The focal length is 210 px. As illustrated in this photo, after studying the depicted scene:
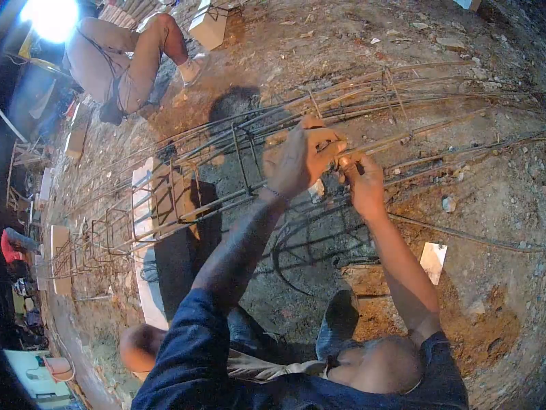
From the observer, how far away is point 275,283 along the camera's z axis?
0.574 metres

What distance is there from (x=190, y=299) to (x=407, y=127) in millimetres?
750

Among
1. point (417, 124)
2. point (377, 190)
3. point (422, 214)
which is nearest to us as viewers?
point (377, 190)

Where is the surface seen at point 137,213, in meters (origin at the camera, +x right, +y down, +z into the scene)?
(-0.429, 0.028, 0.560)

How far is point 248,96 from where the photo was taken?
0.762 m

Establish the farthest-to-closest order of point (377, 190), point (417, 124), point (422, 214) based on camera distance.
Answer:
point (417, 124)
point (422, 214)
point (377, 190)

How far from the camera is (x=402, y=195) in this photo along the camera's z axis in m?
0.509

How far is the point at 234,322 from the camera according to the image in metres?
0.560

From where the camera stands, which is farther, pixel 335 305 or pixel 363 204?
pixel 335 305

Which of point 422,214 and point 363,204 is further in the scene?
point 422,214

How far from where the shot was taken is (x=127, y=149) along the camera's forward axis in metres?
1.018

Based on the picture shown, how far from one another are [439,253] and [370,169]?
0.390 meters

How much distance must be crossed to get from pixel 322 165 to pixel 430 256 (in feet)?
1.513

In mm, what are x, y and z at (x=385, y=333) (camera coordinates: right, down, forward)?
(325, 388, 472)

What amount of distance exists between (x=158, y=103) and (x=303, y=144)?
1.136 m

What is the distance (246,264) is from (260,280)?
32.2 centimetres

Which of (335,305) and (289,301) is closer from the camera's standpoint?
(335,305)

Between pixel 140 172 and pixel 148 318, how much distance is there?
0.452 meters

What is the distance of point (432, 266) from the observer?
0.454 m

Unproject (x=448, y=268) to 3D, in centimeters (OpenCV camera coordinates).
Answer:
(50.7, 19.1, 43.5)

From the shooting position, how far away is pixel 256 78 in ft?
2.585

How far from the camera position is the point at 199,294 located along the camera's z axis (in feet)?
0.869

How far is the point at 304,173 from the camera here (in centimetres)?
27.5
